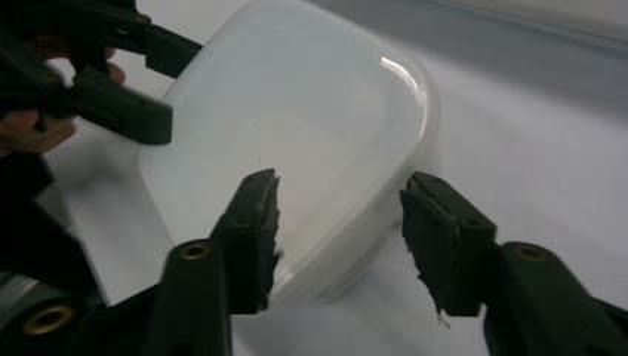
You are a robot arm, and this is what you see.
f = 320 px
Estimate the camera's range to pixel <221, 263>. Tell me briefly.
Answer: Pixel <221, 263> sits about 63 millimeters away.
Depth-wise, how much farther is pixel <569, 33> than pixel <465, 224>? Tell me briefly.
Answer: About 115 millimeters further away.
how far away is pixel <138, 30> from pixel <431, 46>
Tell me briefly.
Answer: 179 millimeters or so.
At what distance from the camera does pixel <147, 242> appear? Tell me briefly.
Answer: Its depth is about 209 millimeters.
